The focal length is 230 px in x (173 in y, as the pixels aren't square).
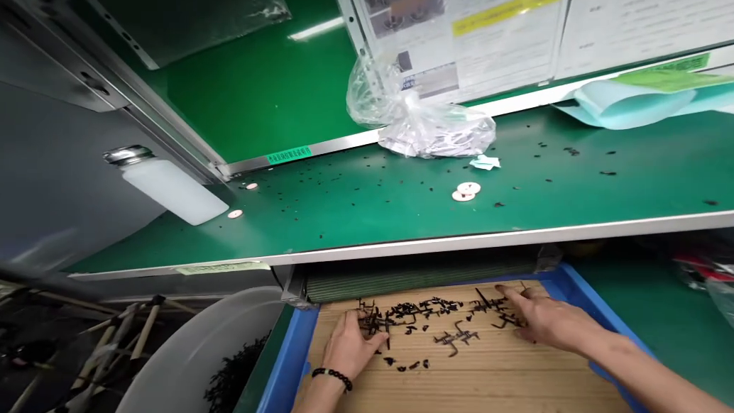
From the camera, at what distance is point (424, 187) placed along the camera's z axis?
0.228m

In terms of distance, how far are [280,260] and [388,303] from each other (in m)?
0.397

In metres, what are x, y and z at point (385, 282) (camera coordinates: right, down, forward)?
(0.037, 0.194, 0.425)

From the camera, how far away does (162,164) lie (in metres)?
0.279

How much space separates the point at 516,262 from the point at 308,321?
462 millimetres

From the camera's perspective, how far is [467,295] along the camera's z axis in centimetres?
46.6

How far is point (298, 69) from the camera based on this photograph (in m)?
0.497

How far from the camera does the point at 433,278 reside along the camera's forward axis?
40.7cm

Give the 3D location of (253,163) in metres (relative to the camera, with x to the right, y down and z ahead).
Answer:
(-0.218, -0.112, 0.456)

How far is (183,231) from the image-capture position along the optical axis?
316mm

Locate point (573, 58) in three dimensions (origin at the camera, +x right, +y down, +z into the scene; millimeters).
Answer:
(249, -235, 266)

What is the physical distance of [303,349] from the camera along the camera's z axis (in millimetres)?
470

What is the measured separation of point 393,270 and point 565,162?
32.7 centimetres

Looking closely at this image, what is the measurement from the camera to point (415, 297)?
1.612ft

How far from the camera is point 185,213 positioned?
29.9cm

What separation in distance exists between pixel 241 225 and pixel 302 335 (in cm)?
38.9
